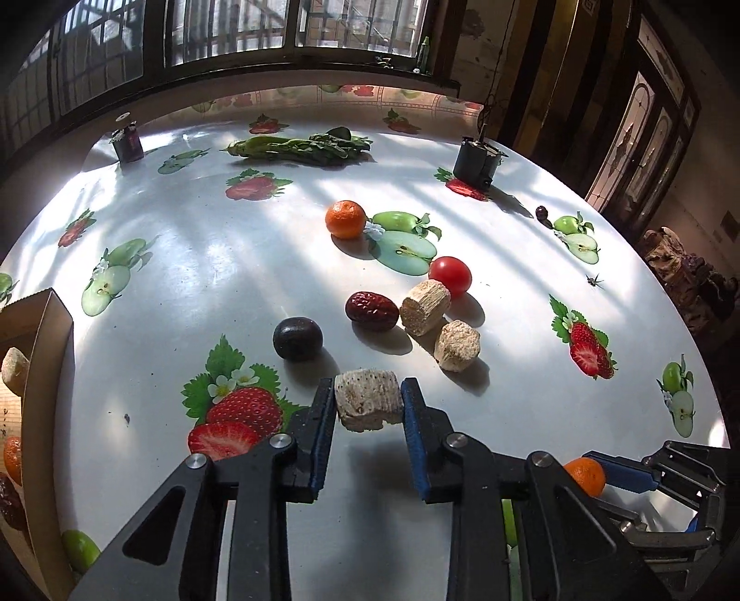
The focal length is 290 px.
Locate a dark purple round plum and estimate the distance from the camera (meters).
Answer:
(297, 338), 0.146 meters

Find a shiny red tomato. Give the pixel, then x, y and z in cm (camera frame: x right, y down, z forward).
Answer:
[450, 276], at (5.6, -2.4, 18.9)

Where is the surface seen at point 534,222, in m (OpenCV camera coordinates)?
(0.221, -0.119, 0.320)

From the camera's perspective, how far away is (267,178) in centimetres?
29.0

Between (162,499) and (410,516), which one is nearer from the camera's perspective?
(162,499)

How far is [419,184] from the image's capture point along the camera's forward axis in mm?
324

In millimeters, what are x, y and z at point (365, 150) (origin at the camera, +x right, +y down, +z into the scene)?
(-5, -228, 357)

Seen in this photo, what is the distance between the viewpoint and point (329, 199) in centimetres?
27.2

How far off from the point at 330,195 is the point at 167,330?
203 millimetres

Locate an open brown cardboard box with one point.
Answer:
(44, 351)

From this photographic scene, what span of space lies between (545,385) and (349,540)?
0.520 feet

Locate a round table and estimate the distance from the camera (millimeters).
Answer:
(194, 241), 210 millimeters

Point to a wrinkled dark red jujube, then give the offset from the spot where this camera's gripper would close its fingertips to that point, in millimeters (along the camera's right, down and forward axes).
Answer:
[372,311], offset (2, -35, 37)

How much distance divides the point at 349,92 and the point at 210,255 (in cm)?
47.4

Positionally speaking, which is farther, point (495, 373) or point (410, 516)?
point (495, 373)

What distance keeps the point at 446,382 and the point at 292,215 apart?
0.19 m

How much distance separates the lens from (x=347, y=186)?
0.29 metres

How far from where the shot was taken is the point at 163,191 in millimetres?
263

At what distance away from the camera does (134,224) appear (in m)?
0.22

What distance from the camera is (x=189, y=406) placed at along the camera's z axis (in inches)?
5.06

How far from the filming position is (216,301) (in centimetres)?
17.4

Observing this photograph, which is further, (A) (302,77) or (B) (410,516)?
(A) (302,77)
